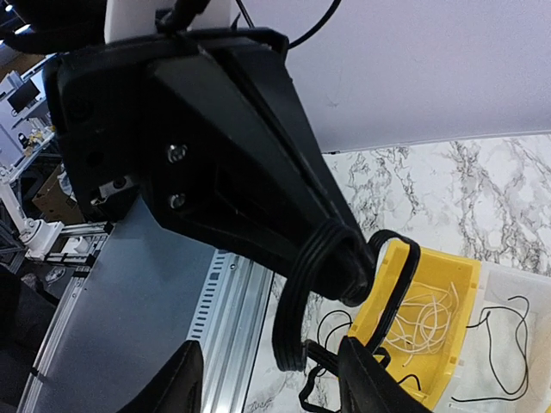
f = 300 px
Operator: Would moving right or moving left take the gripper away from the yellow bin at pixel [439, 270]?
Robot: Left
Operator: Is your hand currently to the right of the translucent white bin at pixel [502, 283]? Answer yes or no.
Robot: No
